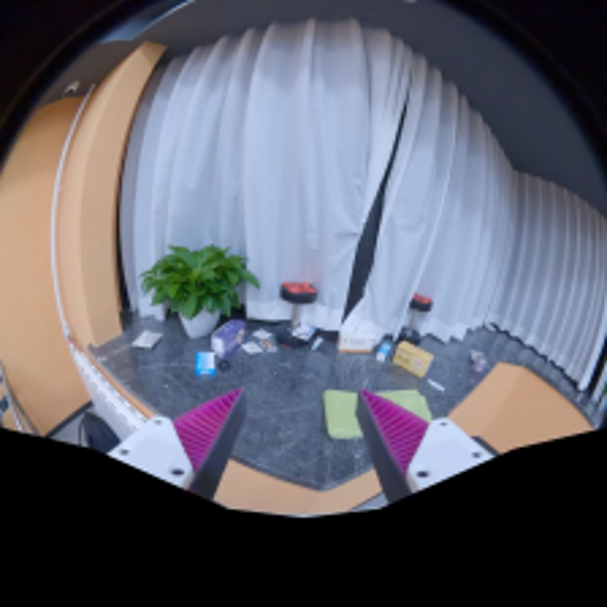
quick check: the yellow box or the spot at pixel column 345, row 128 closer to cam? Tell me briefly. Answer: Closer: the spot at pixel column 345, row 128
Where along the depth axis is the potted plant, counting from the camera in cm? Roughly is fine. Tell me briefly. Answer: 77 cm or so.
What's the range from the camera to the spot at pixel column 329, row 364 in cm? Roughly is fine. Tell me briefly. Answer: About 97 cm.
